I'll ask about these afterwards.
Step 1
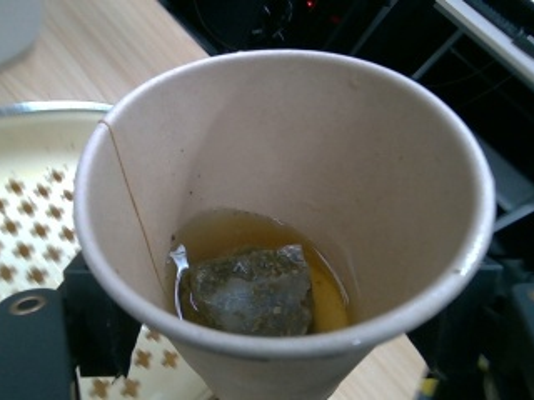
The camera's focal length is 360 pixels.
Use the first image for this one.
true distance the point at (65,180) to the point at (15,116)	0.035 m
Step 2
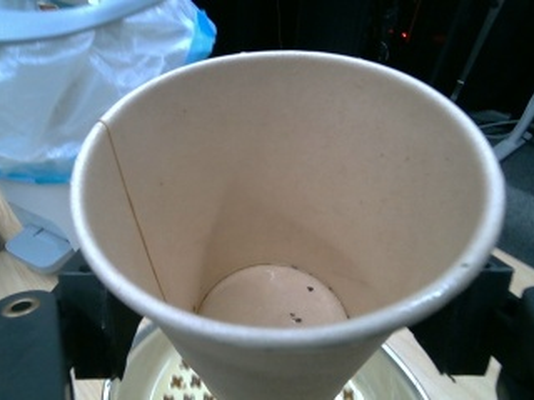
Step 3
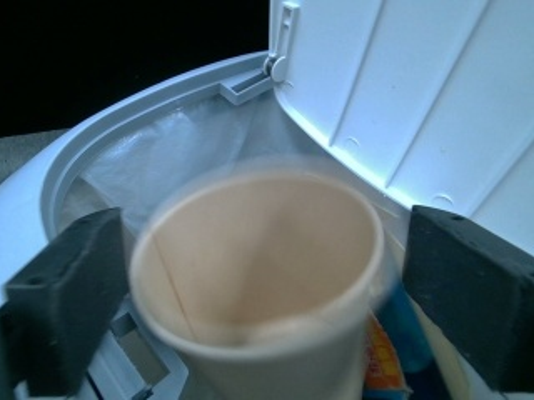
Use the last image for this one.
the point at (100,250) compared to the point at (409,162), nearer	The point at (100,250)
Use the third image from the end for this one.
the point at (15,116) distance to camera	0.145 m
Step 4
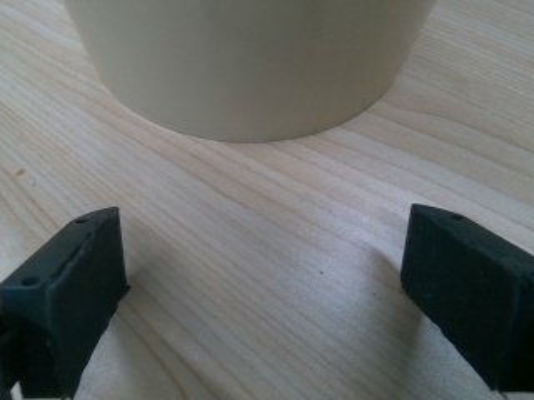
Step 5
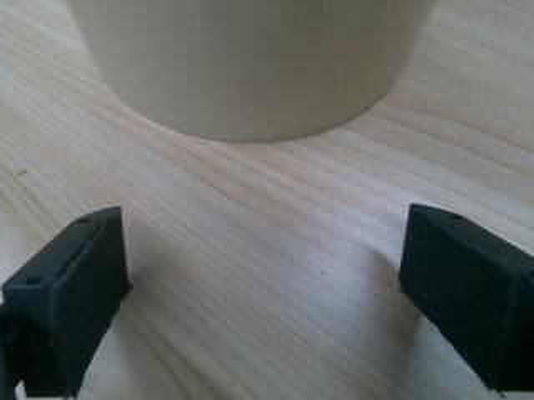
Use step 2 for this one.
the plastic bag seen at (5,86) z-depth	0.212 m
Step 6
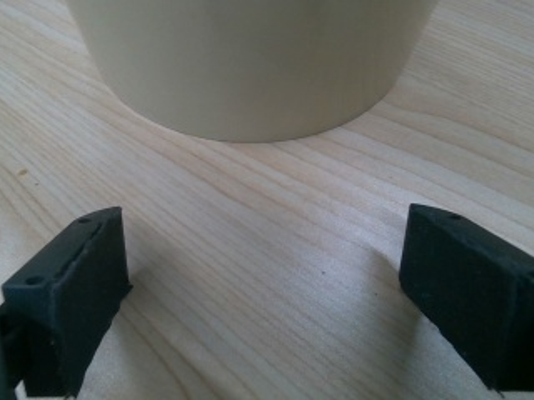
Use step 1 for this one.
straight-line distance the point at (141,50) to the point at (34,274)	0.367 m
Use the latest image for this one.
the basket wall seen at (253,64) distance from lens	0.098 m
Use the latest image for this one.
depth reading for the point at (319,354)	0.095 m
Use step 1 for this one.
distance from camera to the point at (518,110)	1.709 m
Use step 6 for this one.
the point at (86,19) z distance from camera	0.105 m
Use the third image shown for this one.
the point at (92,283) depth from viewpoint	0.067 m
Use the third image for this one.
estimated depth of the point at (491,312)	0.067 m
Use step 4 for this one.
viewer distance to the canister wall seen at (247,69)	0.099 m
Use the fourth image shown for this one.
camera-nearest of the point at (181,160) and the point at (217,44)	The point at (217,44)
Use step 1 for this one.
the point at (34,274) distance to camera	0.133 m
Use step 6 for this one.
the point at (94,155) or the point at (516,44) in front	The point at (94,155)
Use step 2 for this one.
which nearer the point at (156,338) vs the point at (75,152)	The point at (156,338)
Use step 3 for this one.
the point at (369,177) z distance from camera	0.168 m
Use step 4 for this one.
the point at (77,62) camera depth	0.139 m
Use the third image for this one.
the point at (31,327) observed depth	0.053 m
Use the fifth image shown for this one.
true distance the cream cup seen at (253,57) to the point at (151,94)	0.039 m
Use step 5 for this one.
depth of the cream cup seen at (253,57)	0.096 m
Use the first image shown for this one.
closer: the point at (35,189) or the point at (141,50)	The point at (35,189)
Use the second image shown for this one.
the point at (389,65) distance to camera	1.985 m
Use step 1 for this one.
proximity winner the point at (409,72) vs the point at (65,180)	The point at (65,180)
